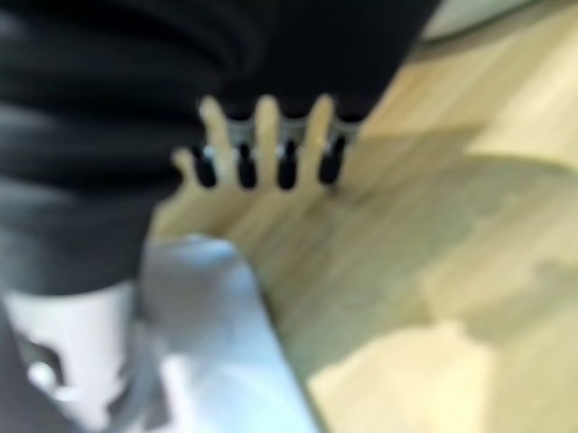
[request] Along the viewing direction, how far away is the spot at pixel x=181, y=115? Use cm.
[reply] 6 centimetres
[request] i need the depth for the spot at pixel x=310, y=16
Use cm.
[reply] 7 centimetres
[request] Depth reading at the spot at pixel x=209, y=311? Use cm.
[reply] 15 centimetres
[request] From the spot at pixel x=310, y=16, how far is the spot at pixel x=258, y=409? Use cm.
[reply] 13 centimetres
